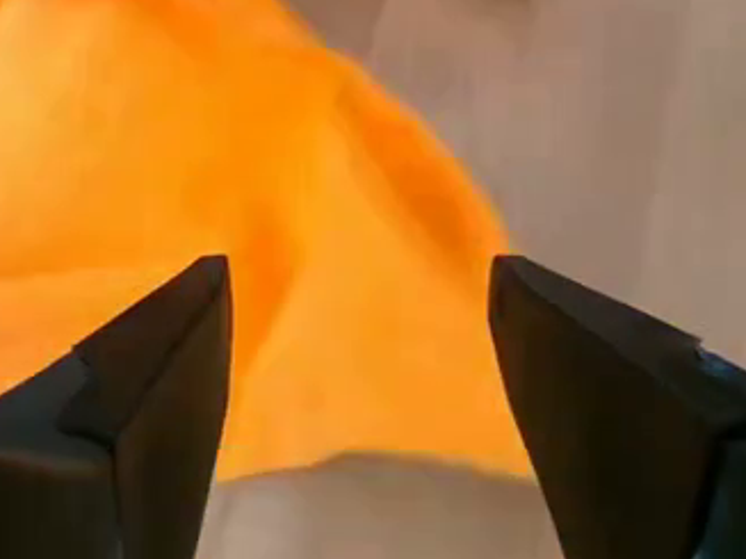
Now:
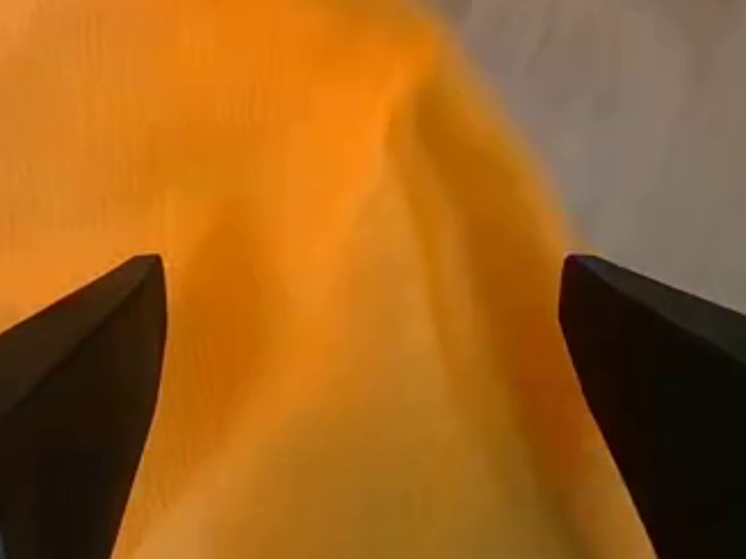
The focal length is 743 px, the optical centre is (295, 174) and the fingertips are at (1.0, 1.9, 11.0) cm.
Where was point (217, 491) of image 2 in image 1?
[270, 364]
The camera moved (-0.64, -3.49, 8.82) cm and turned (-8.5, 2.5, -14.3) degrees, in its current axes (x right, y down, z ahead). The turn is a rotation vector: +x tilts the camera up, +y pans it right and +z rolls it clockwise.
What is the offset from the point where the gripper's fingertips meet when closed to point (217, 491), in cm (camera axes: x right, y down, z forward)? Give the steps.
Same point in image 1: (270, 364)
Lens distortion: small
With the camera's turn undone = (270, 364) rotated by (8.5, -2.5, 14.3) degrees = (207, 236)
Parallax in y = 236 - 491 = -255 px
Pixels from centre = 236 - 174 = 62 px
Depth = (focal length * move down - pixels from centre * move ahead) / parallax = (743 * (-3.49) - 62 * 8.82) / (-255) = (-2593.07 - 546.84) / (-255) = -3139.91 / (-255) = 12.3 cm
Right of the camera = (x - centre x) * depth / focal length = (217 - 295) * 12.3 / 743 = -1.3 cm
Down from the camera = (y - centre y) * depth / focal length = (491 - 174) * 12.3 / 743 = 5.2 cm
From the fingertips = (right, down, depth) - fingertips = (-1.3, 5.2, 12.3) - (1.0, 1.9, 11.0) = (-2.3, 3.3, 1.3) cm
Between the fingers? no
